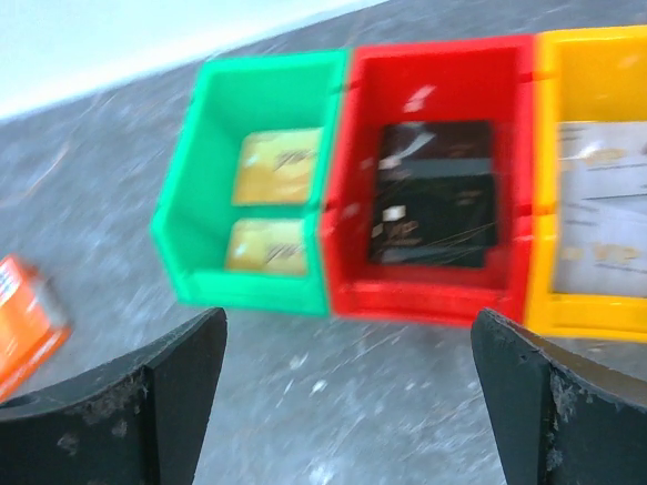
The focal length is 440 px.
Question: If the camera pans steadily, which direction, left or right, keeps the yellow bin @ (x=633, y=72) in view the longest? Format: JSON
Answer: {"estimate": "right"}

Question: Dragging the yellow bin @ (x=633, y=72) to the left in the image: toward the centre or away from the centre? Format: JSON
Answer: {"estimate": "toward the centre"}

